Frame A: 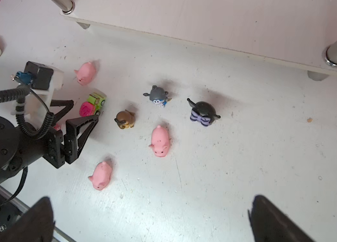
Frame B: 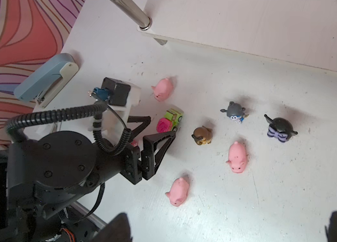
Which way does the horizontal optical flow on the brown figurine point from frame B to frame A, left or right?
left
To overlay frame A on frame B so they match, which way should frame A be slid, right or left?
right
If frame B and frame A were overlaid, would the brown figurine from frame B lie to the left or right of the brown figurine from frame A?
right
